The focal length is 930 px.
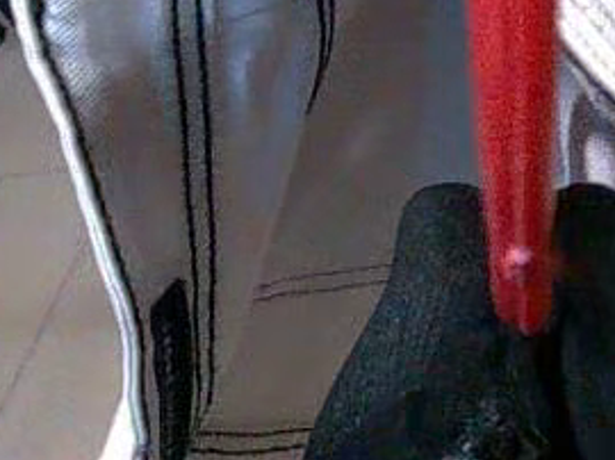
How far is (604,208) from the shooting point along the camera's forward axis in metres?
0.075

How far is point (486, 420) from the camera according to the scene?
0.061 metres

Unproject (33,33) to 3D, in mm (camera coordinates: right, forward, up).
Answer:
(-30, 107, 22)

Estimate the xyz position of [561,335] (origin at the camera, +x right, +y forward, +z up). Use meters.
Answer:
(0.019, 0.068, -0.008)

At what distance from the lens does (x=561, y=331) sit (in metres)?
0.068

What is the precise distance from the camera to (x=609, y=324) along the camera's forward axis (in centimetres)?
6.6

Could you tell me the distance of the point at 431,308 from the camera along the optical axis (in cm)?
6.9

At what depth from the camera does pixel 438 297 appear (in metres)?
0.070

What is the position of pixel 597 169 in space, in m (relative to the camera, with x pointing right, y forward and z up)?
(0.029, 0.091, 0.006)

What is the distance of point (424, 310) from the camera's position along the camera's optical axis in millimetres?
69

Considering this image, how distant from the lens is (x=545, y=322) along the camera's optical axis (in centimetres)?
6.8

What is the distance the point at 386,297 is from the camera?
73mm
